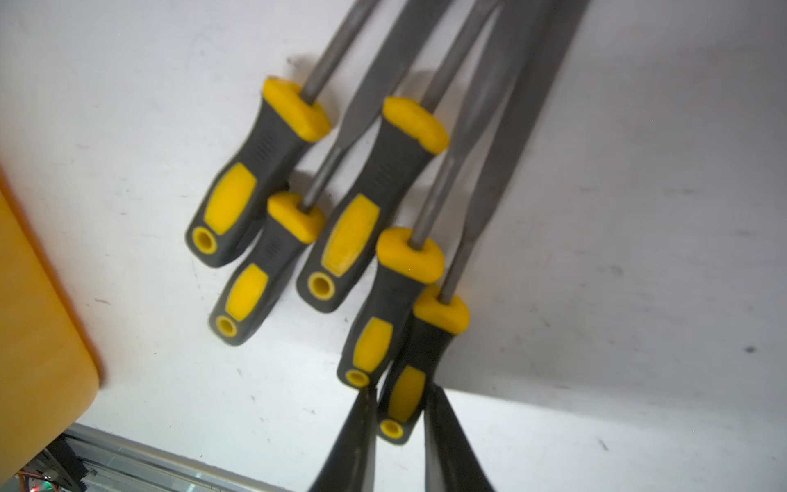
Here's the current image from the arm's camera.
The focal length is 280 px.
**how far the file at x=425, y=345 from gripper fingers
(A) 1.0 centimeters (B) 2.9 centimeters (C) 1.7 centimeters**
(B)

